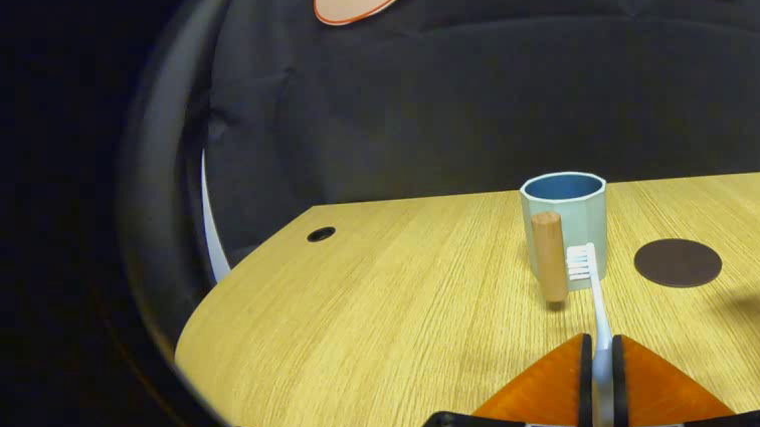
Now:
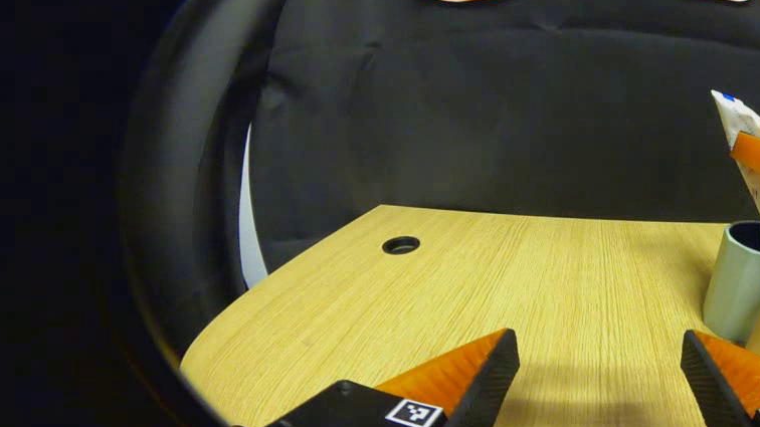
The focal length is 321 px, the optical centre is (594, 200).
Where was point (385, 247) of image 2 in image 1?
[309, 238]
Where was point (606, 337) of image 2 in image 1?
[447, 284]
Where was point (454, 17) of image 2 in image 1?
[344, 37]
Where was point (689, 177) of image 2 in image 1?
[553, 144]
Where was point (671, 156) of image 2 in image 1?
[531, 126]
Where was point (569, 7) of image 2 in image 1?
[425, 13]
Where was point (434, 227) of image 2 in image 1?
[349, 217]
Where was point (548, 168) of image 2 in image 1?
[430, 153]
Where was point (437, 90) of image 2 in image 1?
[338, 101]
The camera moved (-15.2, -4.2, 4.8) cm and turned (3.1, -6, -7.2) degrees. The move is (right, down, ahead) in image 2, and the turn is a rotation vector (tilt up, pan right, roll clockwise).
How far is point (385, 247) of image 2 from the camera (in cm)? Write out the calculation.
Same point in image 1: (309, 238)
Lens distortion: too large to triangulate
Estimated depth ≈ 39.5 cm
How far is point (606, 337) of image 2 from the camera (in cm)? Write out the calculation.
Same point in image 1: (447, 284)
Lens distortion: too large to triangulate
Estimated depth ≈ 27.8 cm
